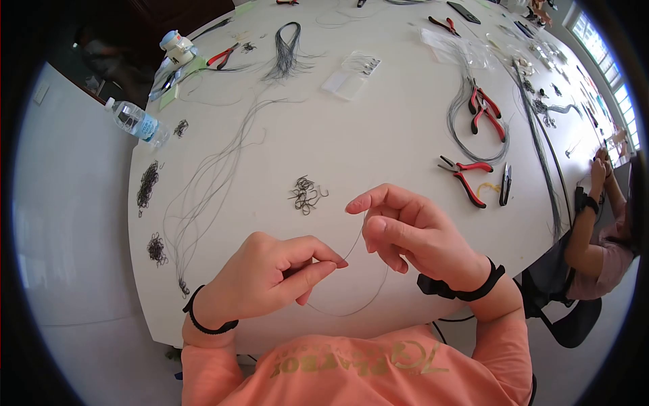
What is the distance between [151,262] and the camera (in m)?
0.334

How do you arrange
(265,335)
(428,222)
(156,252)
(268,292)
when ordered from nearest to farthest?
(268,292)
(428,222)
(265,335)
(156,252)

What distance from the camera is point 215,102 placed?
15.43 inches

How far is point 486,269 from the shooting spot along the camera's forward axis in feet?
0.575

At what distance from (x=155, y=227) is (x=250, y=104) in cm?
35.5

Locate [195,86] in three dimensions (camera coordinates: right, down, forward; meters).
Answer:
(-0.379, -0.330, 0.426)

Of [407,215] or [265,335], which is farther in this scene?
[265,335]

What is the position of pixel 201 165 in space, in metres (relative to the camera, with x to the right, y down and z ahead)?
(-0.263, -0.078, 0.364)

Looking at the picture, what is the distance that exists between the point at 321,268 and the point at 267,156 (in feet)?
0.811

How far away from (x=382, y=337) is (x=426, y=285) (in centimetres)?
9.1

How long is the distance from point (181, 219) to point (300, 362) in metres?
0.353

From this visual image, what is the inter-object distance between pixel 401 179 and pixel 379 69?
0.796 ft

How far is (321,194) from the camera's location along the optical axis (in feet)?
1.103

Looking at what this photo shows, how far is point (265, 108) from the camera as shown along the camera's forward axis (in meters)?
0.370

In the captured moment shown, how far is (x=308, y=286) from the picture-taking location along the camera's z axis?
0.559 feet

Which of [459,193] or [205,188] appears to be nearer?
[459,193]

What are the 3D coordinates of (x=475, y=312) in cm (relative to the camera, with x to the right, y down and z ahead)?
(23.1, 17.4, 23.4)

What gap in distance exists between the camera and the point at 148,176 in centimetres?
37.5

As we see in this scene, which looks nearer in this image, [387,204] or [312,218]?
[387,204]

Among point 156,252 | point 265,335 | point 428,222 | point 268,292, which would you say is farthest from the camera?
point 156,252

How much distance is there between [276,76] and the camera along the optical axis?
0.382 metres

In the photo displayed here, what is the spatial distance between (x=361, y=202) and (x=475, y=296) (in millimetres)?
200

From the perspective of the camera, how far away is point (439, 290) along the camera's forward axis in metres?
0.231
